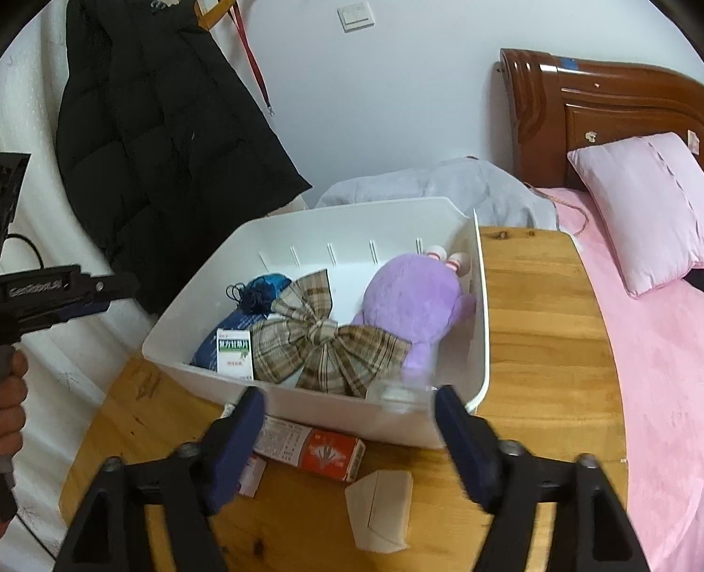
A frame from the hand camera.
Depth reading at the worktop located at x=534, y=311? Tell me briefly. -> Roughly 255 mm from the viewpoint.
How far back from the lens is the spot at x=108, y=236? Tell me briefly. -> Estimated at 394 mm.
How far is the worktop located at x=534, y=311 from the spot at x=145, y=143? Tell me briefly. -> About 651 mm, straight-line.
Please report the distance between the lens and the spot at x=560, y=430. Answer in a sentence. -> It's about 160 mm away.
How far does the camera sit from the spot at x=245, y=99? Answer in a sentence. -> That's 410 mm.
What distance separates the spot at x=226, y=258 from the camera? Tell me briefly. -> About 361 mm from the camera.
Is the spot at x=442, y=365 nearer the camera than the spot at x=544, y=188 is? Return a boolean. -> True
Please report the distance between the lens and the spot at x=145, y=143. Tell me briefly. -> Around 385 mm.
